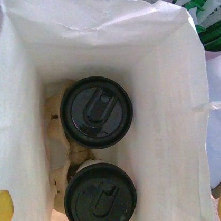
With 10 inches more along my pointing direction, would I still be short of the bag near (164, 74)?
No.
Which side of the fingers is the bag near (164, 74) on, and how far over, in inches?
1.6 inches to the right, approximately.
